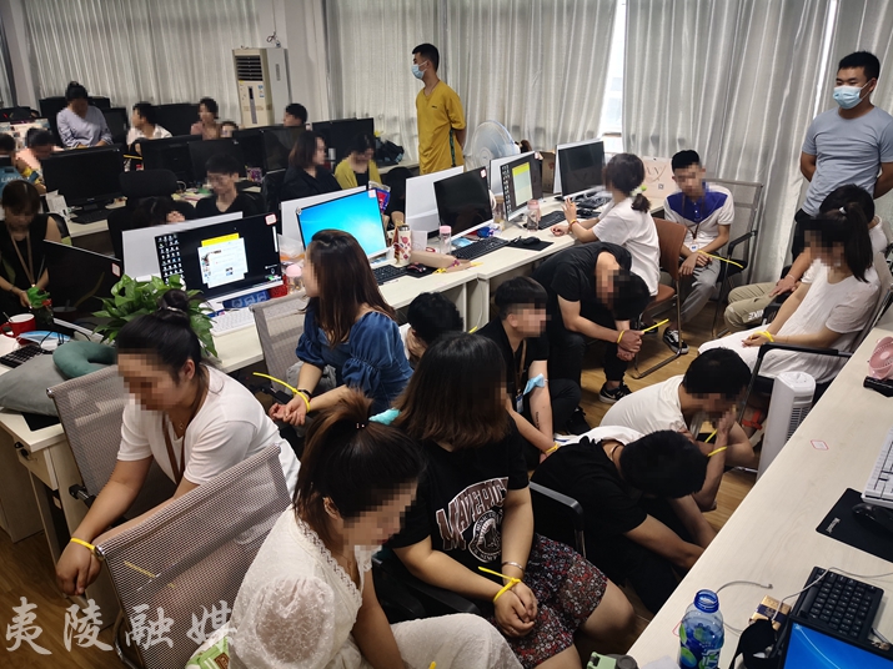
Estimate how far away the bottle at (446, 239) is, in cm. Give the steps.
Endpoints: (445, 225), (445, 254)
Physical size ~ 16.0 cm
Size in pixels = 254 - 225 = 29 px
Focal length ~ 700 px
Distance = focal length * physical size / size in pixels = 700 * 16.0 / 29 = 386.2 cm
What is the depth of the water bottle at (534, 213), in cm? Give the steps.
Endpoints: (534, 199), (533, 230)
Physical size ~ 18.6 cm
Size in pixels = sqrt((534 - 533)**2 + (230 - 199)**2) = 31 px
Distance = focal length * physical size / size in pixels = 700 * 18.6 / 31 = 420.0 cm
